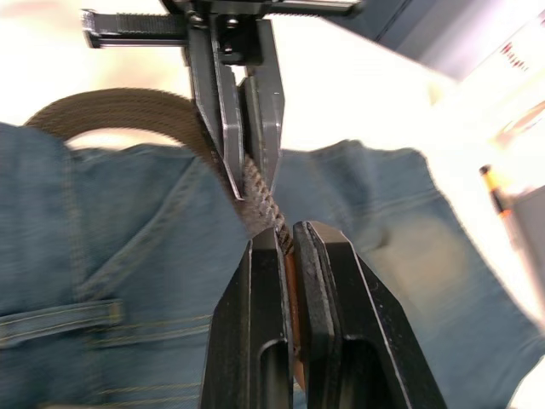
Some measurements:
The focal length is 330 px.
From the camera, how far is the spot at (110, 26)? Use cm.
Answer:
13.3 cm
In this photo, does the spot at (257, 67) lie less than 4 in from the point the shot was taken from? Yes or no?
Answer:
No
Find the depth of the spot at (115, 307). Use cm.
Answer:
20.6 cm
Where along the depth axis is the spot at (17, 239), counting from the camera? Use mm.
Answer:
200 mm
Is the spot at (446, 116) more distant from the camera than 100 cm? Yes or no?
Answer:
No
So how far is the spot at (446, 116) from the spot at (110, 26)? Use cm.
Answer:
60.8 cm
